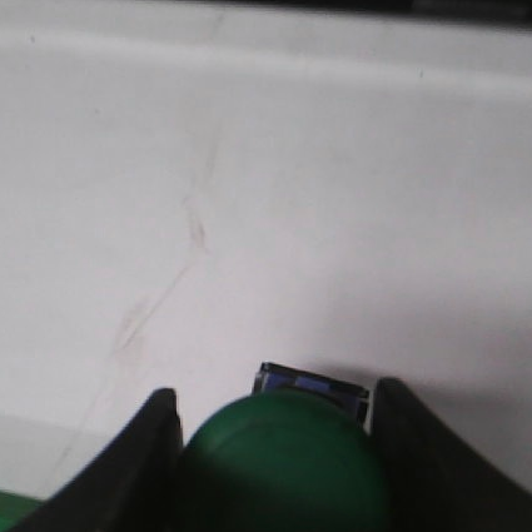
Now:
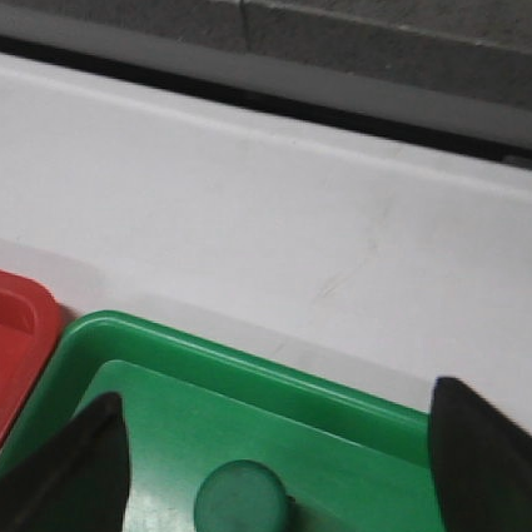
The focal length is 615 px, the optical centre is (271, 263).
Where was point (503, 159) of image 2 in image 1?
[413, 6]
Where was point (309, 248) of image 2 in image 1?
[88, 254]
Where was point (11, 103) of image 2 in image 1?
out of view
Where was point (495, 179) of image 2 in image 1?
[399, 55]
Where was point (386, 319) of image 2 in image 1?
[232, 374]
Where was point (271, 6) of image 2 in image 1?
out of view
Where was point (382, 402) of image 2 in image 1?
out of view
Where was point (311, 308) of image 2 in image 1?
[103, 373]
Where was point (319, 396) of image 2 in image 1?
out of view
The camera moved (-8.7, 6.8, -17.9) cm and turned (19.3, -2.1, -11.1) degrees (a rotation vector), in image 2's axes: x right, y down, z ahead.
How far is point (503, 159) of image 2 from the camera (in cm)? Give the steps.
Match in image 1: (413, 6)
Lens distortion: small
With the camera's turn undone = (413, 6) rotated by (-19.3, 2.1, 11.1) degrees = (451, 256)
Parallax in y = 256 - 159 = 97 px
Pixels from centre = 256 - 263 = -7 px
Depth = (focal length * move down - pixels from centre * move ahead) / parallax = (615 * 6.8 - (-7) * (-17.9)) / 97 = (4182 - 125.3) / 97 = 4056.7 / 97 = 41.8 cm
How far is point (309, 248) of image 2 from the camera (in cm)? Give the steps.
Match in image 1: (88, 254)
Lens distortion: small
With the camera's turn undone = (88, 254) rotated by (-19.3, 2.1, 11.1) degrees = (90, 431)
Parallax in x = 90 - 309 = -219 px
Pixels from centre = 90 - 271 = -181 px
Depth = (focal length * move right - pixels from centre * move ahead) / parallax = (615 * (-8.7) - (-181) * (-17.9)) / (-219) = (-5350.5 - 3239.9) / (-219) = -8590.4 / (-219) = 39.2 cm
